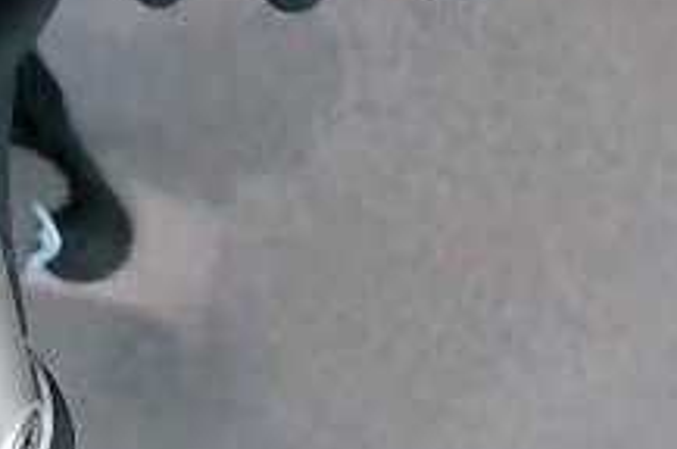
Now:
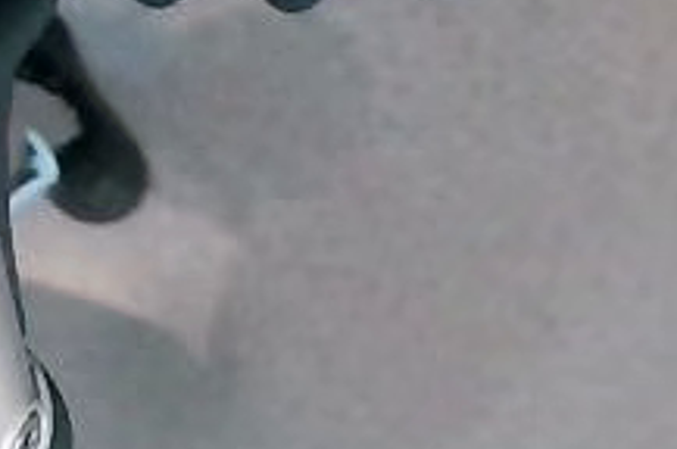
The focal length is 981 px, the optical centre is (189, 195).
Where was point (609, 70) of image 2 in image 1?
[583, 115]
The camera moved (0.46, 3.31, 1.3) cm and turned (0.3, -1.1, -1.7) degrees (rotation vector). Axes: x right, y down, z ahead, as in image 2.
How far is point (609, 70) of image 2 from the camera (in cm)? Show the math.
Match in image 1: (583, 115)
Lens distortion: small
Without the rotation = (583, 115) rotated by (-0.3, 1.1, 1.7) degrees = (607, 132)
Parallax in y = 132 - 70 = 62 px
Pixels from centre = 132 - 195 = -63 px
Depth = (focal length * move down - pixels from centre * move ahead) / parallax = (981 * 3.31 - (-63) * 1.3) / 62 = (3247.11 - (-81.9)) / 62 = 3329.01 / 62 = 53.7 cm
